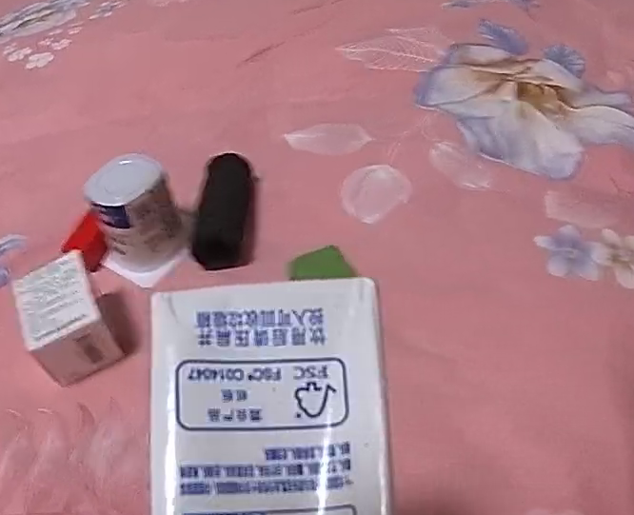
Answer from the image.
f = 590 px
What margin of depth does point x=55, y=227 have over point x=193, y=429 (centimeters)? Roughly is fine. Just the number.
31
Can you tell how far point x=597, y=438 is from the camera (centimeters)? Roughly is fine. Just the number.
25
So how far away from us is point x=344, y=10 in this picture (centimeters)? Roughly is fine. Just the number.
60
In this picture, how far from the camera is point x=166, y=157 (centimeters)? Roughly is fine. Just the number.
44
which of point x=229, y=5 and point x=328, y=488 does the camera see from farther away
point x=229, y=5
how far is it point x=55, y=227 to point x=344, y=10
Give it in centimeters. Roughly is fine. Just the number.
39
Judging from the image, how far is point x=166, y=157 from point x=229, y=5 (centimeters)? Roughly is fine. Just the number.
31
